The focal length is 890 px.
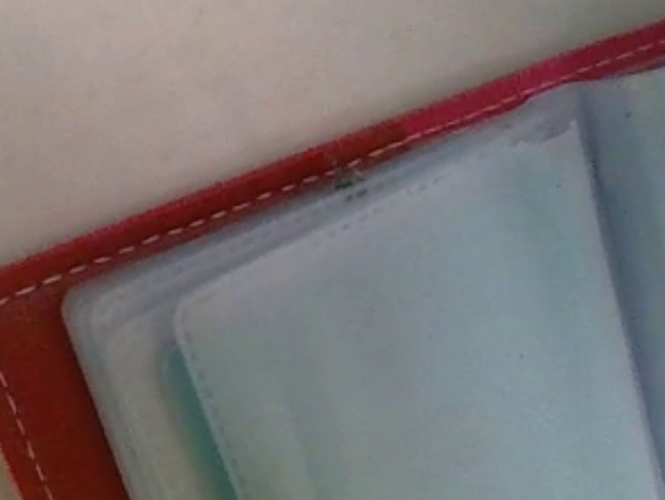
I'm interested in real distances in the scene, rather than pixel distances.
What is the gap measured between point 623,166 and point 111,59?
6.3 centimetres

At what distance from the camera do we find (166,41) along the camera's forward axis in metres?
0.10

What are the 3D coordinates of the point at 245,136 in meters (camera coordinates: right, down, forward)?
(-0.011, -0.014, 0.107)

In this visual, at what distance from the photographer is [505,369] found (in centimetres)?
11.0

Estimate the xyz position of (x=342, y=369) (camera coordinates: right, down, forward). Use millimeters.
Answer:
(1, 13, 99)

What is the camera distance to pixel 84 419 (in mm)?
98

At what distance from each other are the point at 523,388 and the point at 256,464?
3.5 centimetres

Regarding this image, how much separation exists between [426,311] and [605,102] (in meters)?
0.04

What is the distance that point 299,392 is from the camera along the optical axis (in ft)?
0.32

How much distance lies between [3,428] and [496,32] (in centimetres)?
7.9

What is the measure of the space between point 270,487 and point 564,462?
0.132ft

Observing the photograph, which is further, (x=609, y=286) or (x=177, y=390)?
(x=609, y=286)

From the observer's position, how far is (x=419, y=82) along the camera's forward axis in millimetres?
116

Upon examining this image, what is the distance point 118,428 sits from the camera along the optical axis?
0.303ft

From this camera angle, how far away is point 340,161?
11.1 centimetres

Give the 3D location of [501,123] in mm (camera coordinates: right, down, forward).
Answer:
(20, -15, 112)

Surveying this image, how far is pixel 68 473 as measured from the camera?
3.89 inches

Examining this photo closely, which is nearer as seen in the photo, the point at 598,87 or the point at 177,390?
the point at 177,390

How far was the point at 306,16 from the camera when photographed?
10.9 cm

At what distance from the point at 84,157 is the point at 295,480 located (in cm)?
4.3
